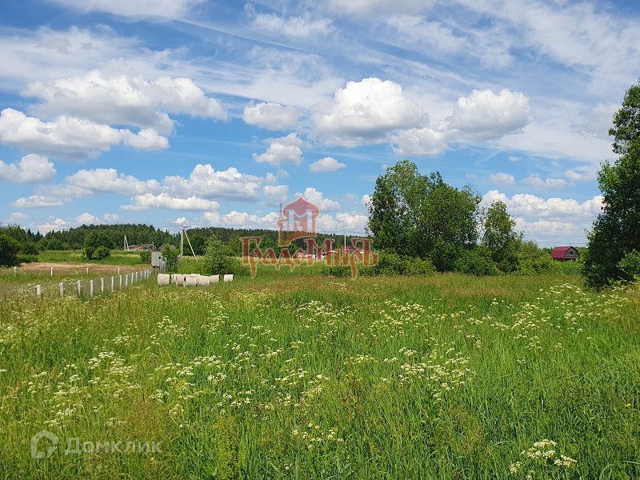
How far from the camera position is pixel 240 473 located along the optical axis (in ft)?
13.0

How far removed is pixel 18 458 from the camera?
428cm

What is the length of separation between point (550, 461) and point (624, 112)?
23473 millimetres

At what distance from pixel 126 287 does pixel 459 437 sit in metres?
19.7

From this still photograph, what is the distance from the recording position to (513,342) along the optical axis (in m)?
8.38

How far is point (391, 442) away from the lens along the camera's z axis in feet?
14.6

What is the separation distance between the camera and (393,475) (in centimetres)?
391

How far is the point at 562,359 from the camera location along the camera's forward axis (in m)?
6.91

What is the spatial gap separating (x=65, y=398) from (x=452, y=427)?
4506mm

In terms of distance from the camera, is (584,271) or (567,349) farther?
(584,271)

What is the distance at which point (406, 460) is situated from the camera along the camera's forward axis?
404 centimetres

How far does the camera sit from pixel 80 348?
868 centimetres

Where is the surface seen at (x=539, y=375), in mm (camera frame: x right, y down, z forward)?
(2818, 1740, 5926)

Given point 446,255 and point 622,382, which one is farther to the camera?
point 446,255

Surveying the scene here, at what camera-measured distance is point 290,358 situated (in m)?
7.75

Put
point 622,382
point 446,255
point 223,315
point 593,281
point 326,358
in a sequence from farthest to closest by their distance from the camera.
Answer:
point 446,255
point 593,281
point 223,315
point 326,358
point 622,382

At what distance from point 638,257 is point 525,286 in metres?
5.04

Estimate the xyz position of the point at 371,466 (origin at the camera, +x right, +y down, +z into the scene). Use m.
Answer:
(0.45, 1.96, 3.99)

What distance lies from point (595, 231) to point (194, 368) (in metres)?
22.1

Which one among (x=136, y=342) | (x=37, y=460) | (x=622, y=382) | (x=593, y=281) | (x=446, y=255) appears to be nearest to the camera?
(x=37, y=460)

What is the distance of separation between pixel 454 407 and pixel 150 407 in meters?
3.20

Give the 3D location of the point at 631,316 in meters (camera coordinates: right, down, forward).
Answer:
(6.53, 1.60, 9.67)

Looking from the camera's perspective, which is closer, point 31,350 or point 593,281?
point 31,350
